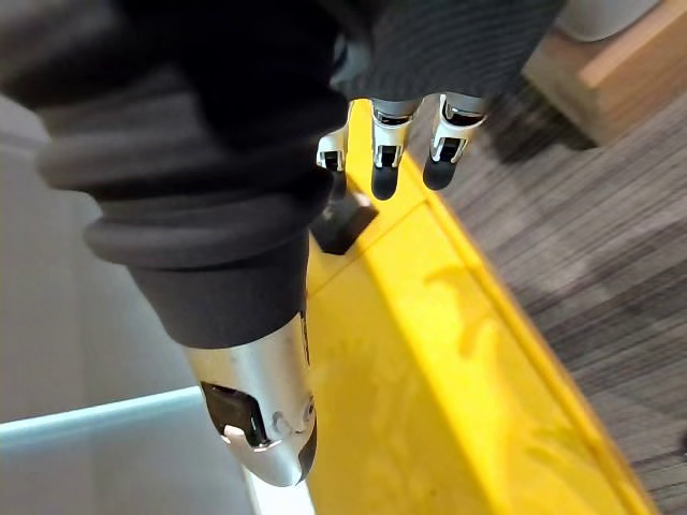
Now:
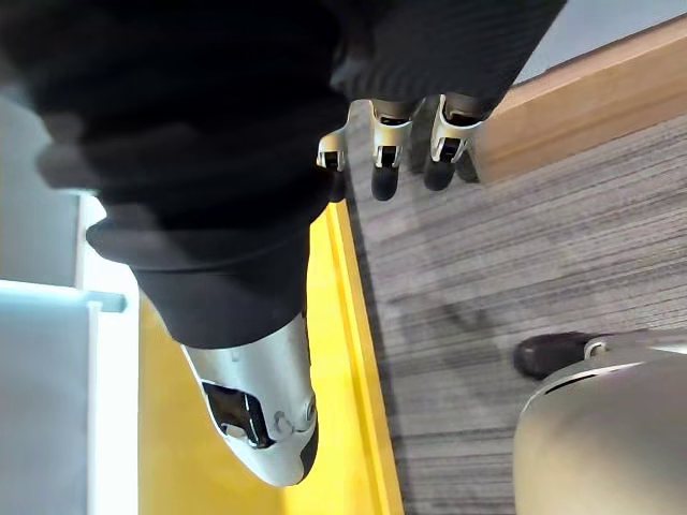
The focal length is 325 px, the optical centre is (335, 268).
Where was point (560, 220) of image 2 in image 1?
out of view
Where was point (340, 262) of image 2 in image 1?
[483, 288]
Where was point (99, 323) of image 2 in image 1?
hidden
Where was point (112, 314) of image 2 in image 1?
hidden
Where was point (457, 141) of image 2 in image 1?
on the gripper
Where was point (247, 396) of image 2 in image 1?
on the gripper
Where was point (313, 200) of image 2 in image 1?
on the gripper
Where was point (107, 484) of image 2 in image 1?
out of view
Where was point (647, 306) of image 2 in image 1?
out of view
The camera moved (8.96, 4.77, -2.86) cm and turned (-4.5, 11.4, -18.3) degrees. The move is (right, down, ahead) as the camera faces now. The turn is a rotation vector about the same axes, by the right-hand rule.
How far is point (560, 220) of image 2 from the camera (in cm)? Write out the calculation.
In image 1: out of view, so can't triangulate
Depth ≈ 55.6 cm
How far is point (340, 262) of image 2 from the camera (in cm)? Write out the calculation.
In image 1: (483, 288)
Lens distortion: small
Without the rotation = (483, 288) rotated by (4.5, -11.4, 18.3) degrees = (402, 295)
Disparity in x = 402 - 340 = 62 px
Pixels from centre = 402 - 335 = 67 px
Depth = (focal length · move right - pixels from centre · move ahead) / disparity = (325 · 8.96 - 67 · (-2.86)) / 62 = (2912 - (-191.62)) / 62 = 3103.62 / 62 = 50.1 cm
